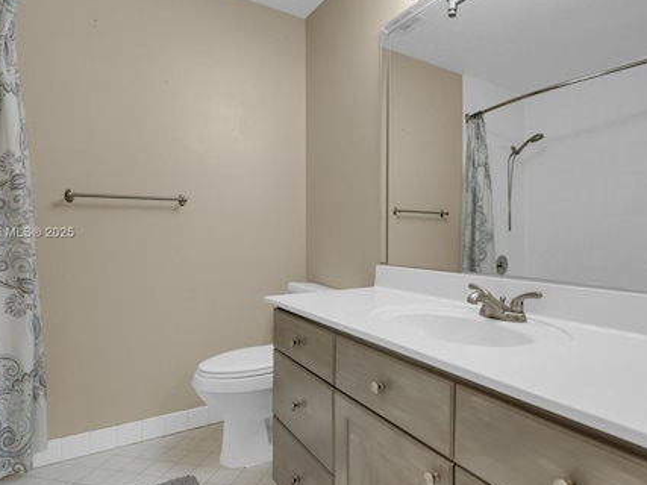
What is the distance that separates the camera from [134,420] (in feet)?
7.00

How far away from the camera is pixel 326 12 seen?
2235 mm

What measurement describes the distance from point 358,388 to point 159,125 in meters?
1.70

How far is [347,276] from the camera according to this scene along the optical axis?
208 cm

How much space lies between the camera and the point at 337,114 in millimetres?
2151

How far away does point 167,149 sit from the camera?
2.15m

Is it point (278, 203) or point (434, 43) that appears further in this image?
point (278, 203)

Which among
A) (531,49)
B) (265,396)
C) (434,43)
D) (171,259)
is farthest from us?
(171,259)

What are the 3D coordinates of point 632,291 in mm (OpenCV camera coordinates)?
(740, 118, 910)

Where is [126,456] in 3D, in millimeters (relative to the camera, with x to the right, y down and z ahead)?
(-885, 976, 2000)

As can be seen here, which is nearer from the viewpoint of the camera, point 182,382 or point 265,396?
point 265,396

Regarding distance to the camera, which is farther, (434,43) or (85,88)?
(85,88)

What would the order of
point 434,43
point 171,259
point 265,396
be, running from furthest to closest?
point 171,259 → point 265,396 → point 434,43

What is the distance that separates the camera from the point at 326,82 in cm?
225

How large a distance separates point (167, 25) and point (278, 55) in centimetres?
58

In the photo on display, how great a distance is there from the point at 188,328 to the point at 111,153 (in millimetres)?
935

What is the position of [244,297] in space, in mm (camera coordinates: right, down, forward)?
(-427, 307, 2359)

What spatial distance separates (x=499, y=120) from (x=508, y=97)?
3.0 inches

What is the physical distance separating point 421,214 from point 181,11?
1.64 metres

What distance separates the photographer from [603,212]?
979 millimetres

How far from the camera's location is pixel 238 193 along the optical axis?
2.33 meters

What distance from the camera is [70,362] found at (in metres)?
2.01

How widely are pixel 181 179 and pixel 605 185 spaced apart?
1.89m
